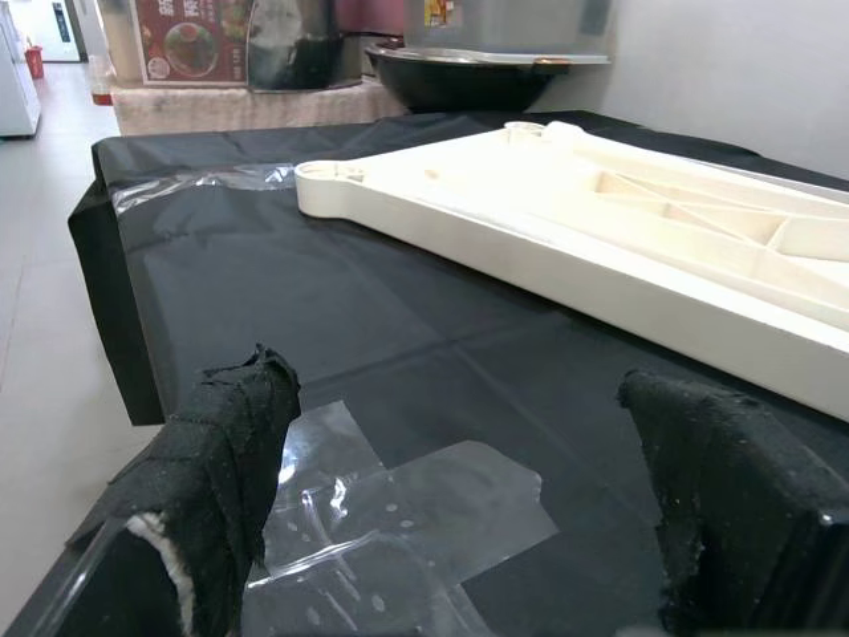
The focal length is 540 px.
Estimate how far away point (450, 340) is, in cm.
30.1
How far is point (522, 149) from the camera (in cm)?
59.3
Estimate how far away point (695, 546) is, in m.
0.08
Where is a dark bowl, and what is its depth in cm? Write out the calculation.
Location: (411, 80)
Endpoints: (377, 75), (540, 92)
Apparent size = sqrt((540 - 377)^2 + (92 - 75)^2) = 164 px
Physical size ≈ 26.4 cm
Depth = focal length * physical size / apparent size = 540 * 26.4 / 164 = 86.9 cm
